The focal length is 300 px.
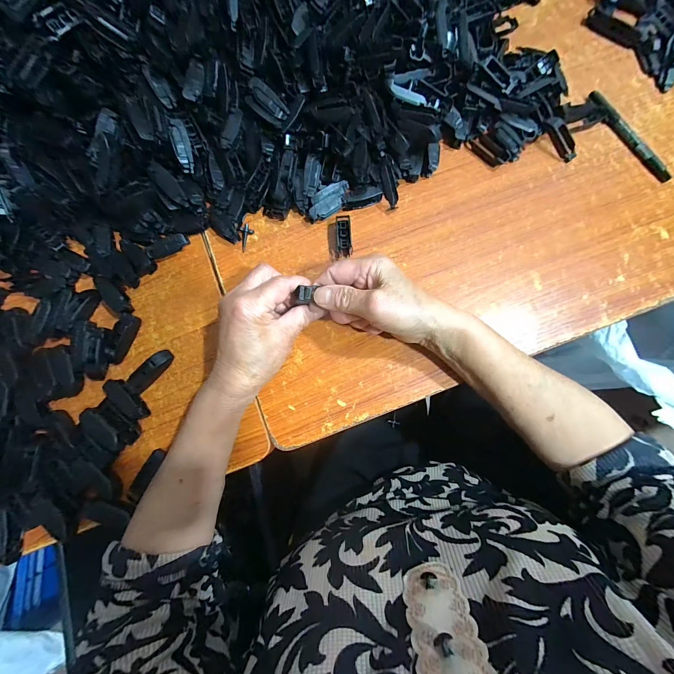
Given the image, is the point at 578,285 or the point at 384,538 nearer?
the point at 384,538

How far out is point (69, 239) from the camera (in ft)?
1.19

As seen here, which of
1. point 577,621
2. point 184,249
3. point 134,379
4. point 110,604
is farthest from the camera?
point 184,249

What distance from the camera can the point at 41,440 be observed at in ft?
1.02

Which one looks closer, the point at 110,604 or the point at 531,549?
the point at 531,549

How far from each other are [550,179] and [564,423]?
0.931ft

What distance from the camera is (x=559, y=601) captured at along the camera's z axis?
177mm

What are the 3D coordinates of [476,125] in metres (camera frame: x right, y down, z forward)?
(0.168, -0.254, 0.357)

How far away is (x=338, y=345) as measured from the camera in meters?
0.32

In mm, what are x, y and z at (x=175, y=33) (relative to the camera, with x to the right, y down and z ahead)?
(-162, -305, 298)

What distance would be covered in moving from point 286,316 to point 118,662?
0.27 metres

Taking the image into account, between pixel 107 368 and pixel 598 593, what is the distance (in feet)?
1.49

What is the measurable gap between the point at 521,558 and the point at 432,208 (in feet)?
1.11

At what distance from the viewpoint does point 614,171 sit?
1.157 ft

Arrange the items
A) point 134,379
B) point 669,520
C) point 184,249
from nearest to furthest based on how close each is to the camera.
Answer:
point 669,520, point 134,379, point 184,249

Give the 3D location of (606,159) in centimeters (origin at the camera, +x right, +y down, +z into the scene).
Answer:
(32.4, -21.2, 35.6)

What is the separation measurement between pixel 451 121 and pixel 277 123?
20.1 cm

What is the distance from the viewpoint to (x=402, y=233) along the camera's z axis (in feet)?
1.14

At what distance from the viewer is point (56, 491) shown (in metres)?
0.30

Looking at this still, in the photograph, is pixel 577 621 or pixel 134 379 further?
pixel 134 379

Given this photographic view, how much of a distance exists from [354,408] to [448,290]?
0.544ft

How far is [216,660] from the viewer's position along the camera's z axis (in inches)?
9.15

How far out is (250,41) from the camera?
0.32 meters
